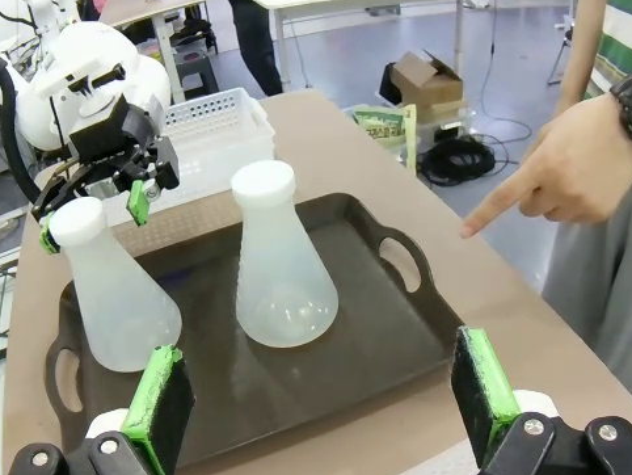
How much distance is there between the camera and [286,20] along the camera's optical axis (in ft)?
5.86

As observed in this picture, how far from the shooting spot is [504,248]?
1.87 metres

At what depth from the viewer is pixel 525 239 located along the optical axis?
1.89 meters

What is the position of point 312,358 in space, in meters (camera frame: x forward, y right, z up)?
(0.447, -0.003, -0.117)

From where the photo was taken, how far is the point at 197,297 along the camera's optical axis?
1.726 ft

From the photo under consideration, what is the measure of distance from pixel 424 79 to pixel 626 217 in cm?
175.8

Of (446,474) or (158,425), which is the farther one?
(446,474)

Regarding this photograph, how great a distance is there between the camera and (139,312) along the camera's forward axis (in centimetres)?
41.5

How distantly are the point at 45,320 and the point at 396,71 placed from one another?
7.209ft

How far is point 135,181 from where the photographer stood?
39.0cm

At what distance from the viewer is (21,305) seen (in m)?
0.54

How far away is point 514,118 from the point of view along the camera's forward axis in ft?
8.98

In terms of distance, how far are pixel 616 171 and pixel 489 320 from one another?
0.21m

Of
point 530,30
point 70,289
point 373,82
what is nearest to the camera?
point 70,289

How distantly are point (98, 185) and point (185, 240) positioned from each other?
21.2 centimetres

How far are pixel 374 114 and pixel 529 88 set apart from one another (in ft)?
5.61

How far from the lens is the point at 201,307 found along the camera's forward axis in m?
0.51

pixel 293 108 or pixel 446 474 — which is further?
pixel 293 108

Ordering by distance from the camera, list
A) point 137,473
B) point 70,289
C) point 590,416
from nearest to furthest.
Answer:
point 137,473 < point 590,416 < point 70,289

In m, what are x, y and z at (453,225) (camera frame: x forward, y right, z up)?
(0.581, 0.173, 0.016)

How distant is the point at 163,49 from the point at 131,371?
2.26 meters

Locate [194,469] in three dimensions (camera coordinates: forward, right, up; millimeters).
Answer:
(368, -105, -200)
